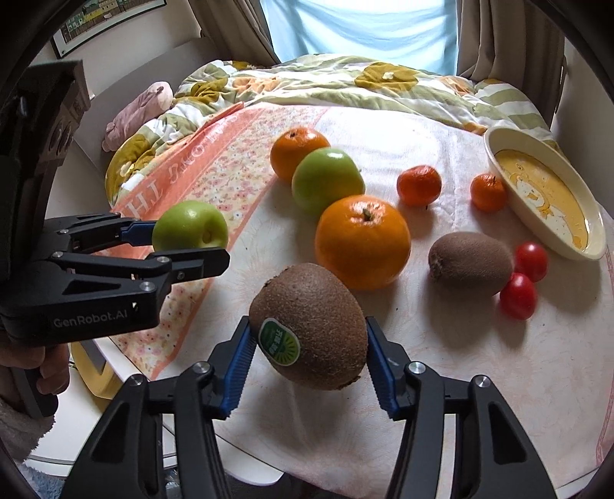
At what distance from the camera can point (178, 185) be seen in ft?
0.857

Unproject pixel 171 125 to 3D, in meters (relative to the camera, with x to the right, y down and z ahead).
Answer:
(-0.557, -0.560, 0.722)

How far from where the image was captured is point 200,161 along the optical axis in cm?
28.0

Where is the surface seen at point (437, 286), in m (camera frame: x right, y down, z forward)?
(0.091, 0.017, 0.147)

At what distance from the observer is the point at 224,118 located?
32.8 cm

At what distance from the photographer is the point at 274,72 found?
3.059 ft

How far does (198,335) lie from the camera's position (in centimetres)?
15.9

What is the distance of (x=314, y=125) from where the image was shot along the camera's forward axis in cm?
27.2

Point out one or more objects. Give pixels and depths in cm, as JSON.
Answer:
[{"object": "fuzzy brown egg-shaped kiwi", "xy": [311, 326], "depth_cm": 8.9}, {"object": "green sticker", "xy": [279, 341], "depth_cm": 9.1}]

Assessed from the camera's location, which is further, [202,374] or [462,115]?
[462,115]

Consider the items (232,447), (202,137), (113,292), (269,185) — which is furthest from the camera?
(202,137)

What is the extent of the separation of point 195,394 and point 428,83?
0.952 metres

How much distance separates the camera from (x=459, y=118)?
512 mm

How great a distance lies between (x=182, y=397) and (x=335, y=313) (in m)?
0.066

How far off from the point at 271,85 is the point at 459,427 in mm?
1110

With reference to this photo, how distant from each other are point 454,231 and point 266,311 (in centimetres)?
16.0

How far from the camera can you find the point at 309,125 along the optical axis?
27.4 cm

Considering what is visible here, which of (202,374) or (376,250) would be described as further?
(376,250)
